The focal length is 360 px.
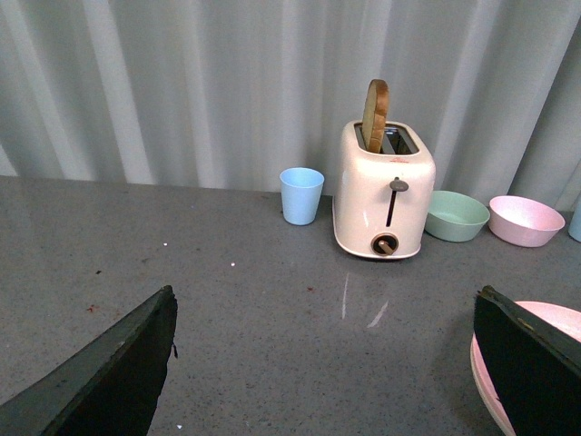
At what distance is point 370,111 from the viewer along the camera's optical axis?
0.556 m

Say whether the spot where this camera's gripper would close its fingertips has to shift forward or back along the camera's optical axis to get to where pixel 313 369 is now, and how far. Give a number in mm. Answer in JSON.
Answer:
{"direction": "forward", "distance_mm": 299}

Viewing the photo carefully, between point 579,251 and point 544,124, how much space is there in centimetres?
23.4

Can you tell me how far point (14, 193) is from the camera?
2.374ft

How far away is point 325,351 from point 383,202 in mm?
215

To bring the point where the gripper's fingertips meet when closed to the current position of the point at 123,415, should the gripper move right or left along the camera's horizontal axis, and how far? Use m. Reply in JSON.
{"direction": "left", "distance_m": 0.043}

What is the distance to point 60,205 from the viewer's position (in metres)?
0.688

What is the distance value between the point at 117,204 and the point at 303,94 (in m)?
0.412

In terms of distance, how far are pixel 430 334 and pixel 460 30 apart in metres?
0.476

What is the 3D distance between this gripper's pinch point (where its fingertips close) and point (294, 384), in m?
0.319

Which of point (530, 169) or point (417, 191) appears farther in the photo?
point (530, 169)

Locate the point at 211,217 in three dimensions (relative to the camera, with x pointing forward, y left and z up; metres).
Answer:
(0.671, 0.146, 0.011)

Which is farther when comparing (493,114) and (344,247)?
(493,114)

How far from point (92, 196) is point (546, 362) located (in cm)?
79.3

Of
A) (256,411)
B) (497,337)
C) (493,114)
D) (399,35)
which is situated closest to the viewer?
(497,337)

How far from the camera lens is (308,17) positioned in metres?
0.592

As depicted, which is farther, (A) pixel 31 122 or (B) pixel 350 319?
(A) pixel 31 122

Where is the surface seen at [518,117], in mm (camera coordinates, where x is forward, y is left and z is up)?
(622, -396, 183)

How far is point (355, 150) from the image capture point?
528mm

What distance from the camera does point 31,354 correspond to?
0.402 meters

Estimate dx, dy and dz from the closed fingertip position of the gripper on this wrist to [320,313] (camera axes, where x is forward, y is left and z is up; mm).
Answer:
(371, -31, -96)

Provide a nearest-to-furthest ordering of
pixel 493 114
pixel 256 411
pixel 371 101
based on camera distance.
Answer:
pixel 256 411
pixel 371 101
pixel 493 114

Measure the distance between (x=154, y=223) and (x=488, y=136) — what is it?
63.3 centimetres

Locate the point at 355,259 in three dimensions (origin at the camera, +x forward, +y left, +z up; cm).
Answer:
(57.6, -10.4, -5.7)

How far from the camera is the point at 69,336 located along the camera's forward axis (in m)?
0.426

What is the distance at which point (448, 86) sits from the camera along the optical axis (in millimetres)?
621

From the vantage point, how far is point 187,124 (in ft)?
2.334
